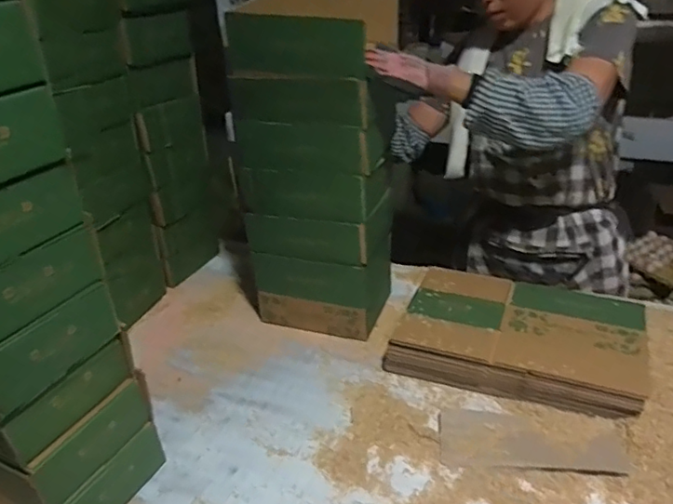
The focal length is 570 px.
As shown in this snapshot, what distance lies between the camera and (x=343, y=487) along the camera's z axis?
34.83 inches

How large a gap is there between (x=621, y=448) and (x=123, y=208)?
1.036 meters

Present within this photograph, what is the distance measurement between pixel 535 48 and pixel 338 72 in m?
0.453

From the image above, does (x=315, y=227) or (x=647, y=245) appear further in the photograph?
(x=647, y=245)

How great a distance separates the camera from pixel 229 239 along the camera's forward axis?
61.58 inches

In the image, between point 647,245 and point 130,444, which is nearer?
point 130,444

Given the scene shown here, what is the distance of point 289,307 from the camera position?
3.954 feet

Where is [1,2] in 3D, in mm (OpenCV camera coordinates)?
(-358, -267, 607)

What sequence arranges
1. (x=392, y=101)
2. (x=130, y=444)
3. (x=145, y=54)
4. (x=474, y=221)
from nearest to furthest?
(x=130, y=444) → (x=392, y=101) → (x=145, y=54) → (x=474, y=221)

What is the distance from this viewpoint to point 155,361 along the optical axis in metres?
1.131

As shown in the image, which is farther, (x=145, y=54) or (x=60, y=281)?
(x=145, y=54)

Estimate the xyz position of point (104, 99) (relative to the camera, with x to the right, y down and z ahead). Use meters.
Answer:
(-0.451, -0.298, 1.104)

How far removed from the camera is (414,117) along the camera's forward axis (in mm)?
1370

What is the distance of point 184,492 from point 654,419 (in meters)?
0.765

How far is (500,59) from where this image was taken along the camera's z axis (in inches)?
47.97

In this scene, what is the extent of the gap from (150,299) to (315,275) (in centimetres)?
41.9

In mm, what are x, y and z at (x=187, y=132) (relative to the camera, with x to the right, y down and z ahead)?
(-335, -269, 1278)

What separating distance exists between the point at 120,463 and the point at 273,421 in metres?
0.261

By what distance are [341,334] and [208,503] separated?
42.6 centimetres

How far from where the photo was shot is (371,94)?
0.966m

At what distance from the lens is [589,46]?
1045 millimetres

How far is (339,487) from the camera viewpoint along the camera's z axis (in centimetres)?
88.5

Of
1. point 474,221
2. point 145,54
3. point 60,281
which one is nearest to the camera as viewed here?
point 60,281
